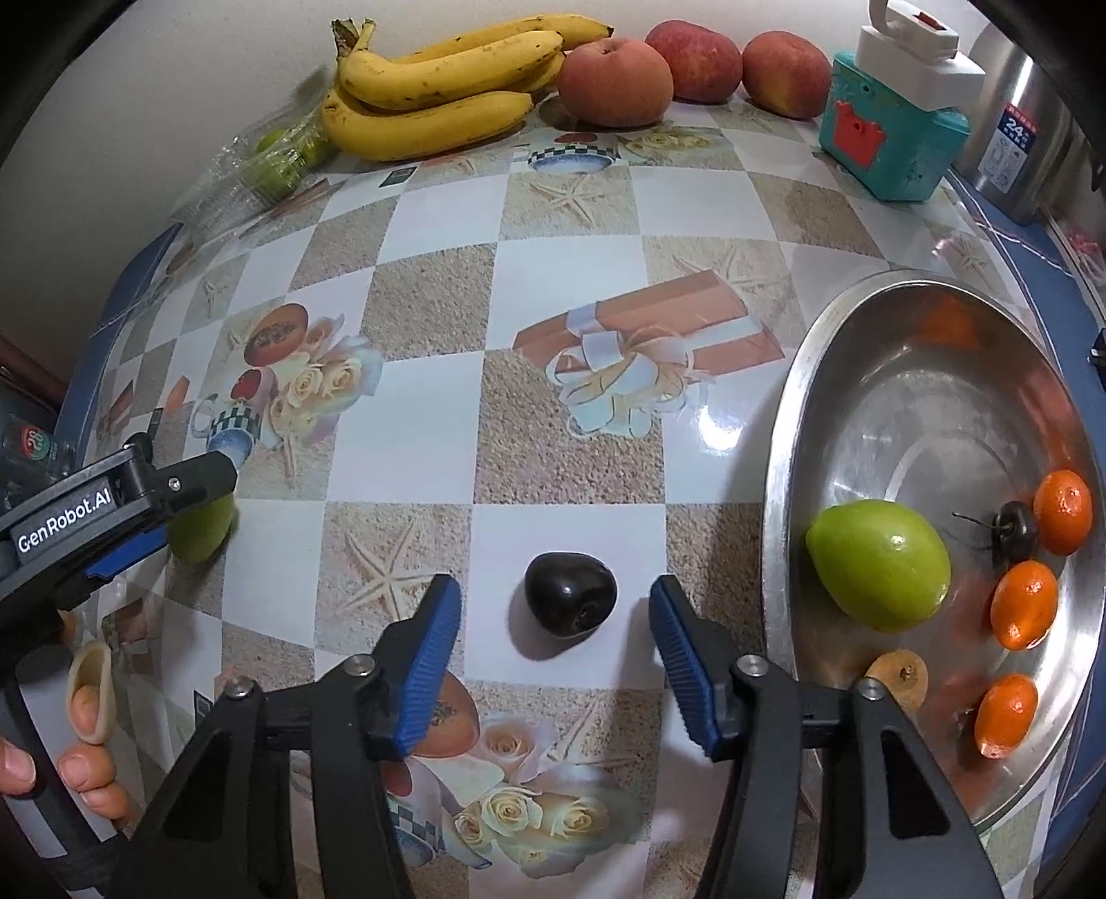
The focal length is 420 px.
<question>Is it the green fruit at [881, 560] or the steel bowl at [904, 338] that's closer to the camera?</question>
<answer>green fruit</answer>
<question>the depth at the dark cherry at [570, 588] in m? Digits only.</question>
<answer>0.11</answer>
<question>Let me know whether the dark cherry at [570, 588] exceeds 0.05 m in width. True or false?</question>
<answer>false</answer>
